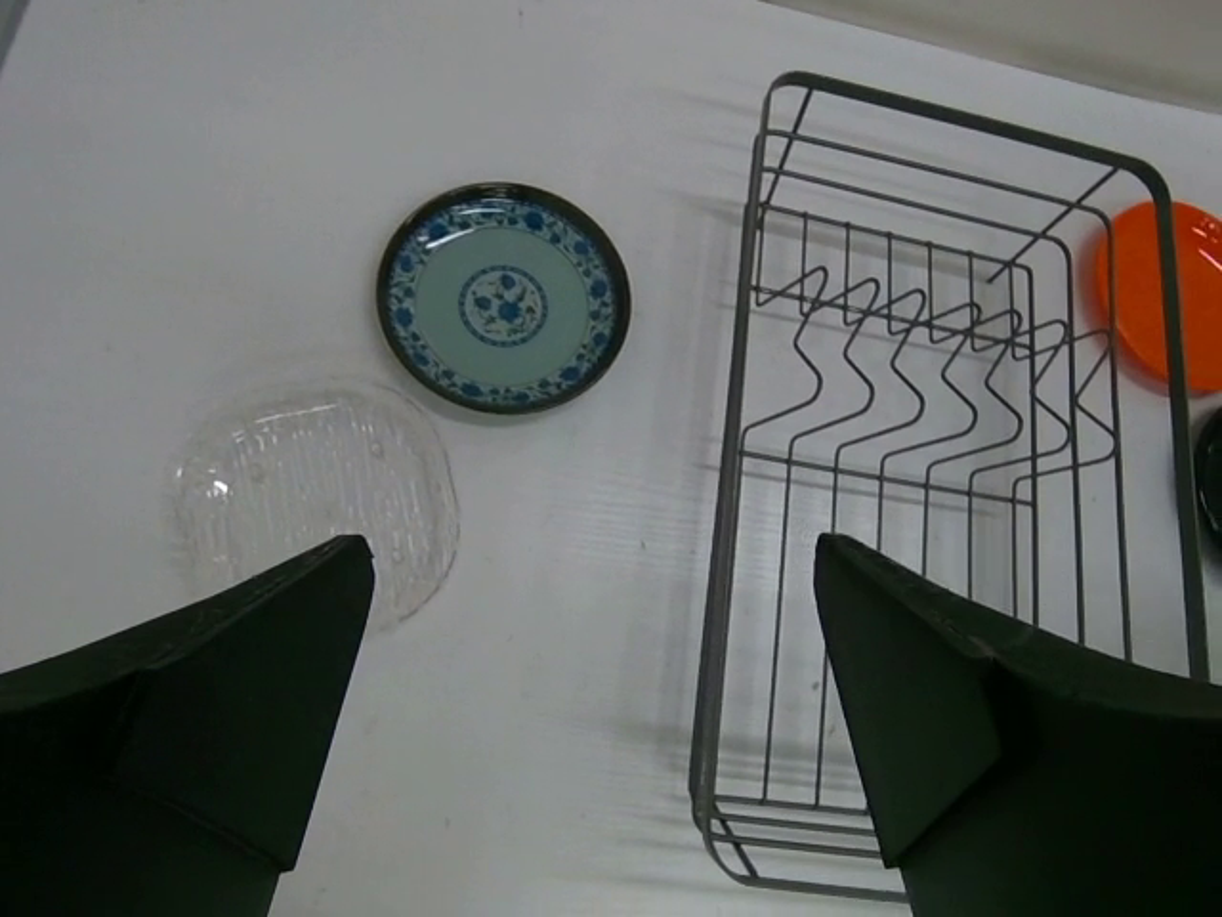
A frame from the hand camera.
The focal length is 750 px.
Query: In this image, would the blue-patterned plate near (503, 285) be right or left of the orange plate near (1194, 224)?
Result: Left
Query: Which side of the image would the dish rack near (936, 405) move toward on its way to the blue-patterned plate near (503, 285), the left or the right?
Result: Left
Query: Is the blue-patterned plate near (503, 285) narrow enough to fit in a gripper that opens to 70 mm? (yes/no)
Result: No
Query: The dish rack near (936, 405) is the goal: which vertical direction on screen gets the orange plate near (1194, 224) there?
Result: Down
